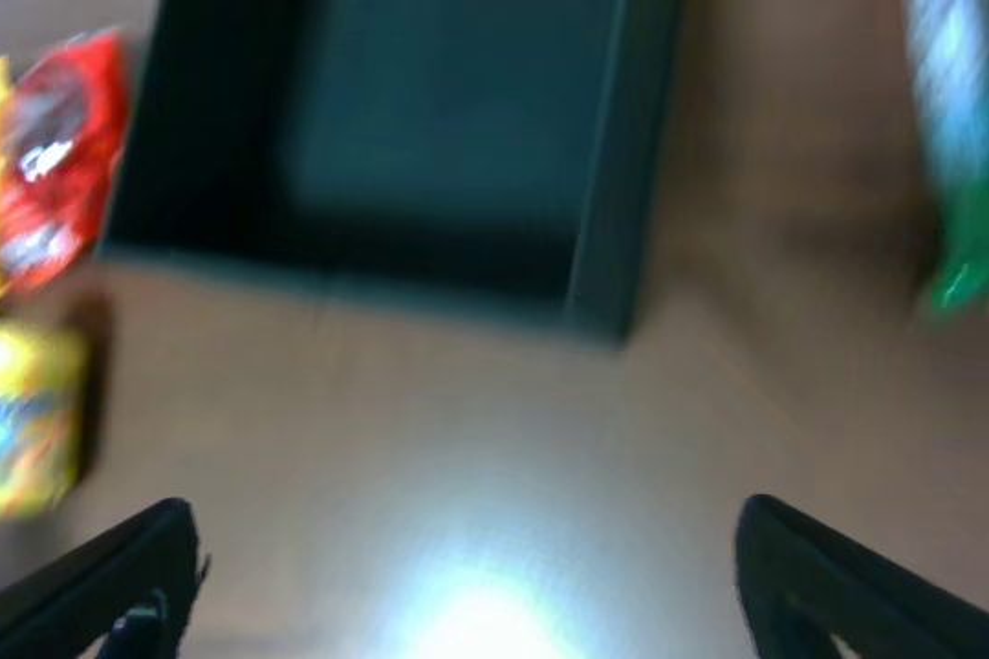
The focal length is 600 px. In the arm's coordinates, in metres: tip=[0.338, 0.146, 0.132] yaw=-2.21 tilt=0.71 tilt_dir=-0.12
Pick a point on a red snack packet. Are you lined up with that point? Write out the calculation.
Red snack packet: at (70, 99)
Where the gripper would land if lowered vertically: (606, 479)
Gap right in the image ≈ -0.285 m
Gap up in the image ≈ 0.198 m
Image right, in the arm's axes = (cos(yaw), sin(yaw)) = (cos(-2.21), sin(-2.21)) = (-0.597, -0.803)
Image up, in the arm's axes = (-sin(yaw), cos(yaw)) = (0.803, -0.597)
Move = gap right · image right + gap up · image up = -0.285 · (-0.597, -0.803) + 0.198 · (0.803, -0.597) = (0.329, 0.111) m
Goal = tip + move = (0.338, 0.146) + (0.329, 0.111) = (0.667, 0.257) m
Length of the move = √(0.329² + 0.111²) = 0.347 m
Lined up (within 0.02 m)? 0.347 ≥ 0.02, so no
